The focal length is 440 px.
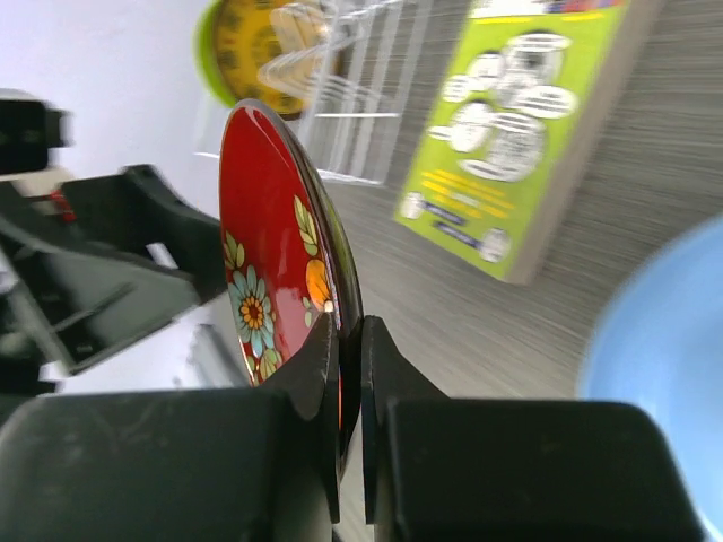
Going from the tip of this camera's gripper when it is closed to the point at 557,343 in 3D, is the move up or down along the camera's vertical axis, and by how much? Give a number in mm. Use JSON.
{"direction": "down", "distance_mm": 27}

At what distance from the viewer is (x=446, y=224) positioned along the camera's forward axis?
325 millimetres

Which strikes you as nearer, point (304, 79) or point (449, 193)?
point (449, 193)

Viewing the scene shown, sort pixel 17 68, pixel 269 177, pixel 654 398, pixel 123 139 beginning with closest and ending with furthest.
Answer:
pixel 269 177 → pixel 654 398 → pixel 17 68 → pixel 123 139

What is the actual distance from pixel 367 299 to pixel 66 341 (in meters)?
0.264

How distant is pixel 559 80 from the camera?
0.263 metres

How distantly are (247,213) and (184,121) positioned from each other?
56.5 centimetres

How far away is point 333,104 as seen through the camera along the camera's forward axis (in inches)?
20.44

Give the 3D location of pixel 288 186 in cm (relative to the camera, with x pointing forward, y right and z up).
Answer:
(17.8, -3.0, 3.4)

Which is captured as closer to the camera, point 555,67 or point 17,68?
point 555,67

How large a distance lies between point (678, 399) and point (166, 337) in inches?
31.34

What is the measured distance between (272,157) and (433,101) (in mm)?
250

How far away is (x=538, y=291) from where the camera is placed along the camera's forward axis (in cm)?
28.6

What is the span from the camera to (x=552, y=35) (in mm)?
270

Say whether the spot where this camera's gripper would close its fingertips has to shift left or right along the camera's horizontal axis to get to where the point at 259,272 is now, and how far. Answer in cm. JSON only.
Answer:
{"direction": "left", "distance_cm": 4.9}

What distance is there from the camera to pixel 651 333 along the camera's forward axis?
21.3cm

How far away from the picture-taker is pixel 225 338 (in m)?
0.728

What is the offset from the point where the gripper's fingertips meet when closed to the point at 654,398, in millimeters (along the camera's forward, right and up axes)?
(64, 145, -44)

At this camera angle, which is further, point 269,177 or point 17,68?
point 17,68

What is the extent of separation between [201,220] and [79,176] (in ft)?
1.692

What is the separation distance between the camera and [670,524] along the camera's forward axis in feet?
0.094

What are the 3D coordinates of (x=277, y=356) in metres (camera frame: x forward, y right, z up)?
(0.218, -0.042, -0.042)

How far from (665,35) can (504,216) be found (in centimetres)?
12.9

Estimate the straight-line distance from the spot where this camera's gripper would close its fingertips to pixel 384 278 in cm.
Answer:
26.4

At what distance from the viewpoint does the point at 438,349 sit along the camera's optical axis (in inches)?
13.77

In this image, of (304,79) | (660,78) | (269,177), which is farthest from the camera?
(304,79)

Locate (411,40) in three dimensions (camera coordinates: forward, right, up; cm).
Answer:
(41.7, 4.6, 21.9)
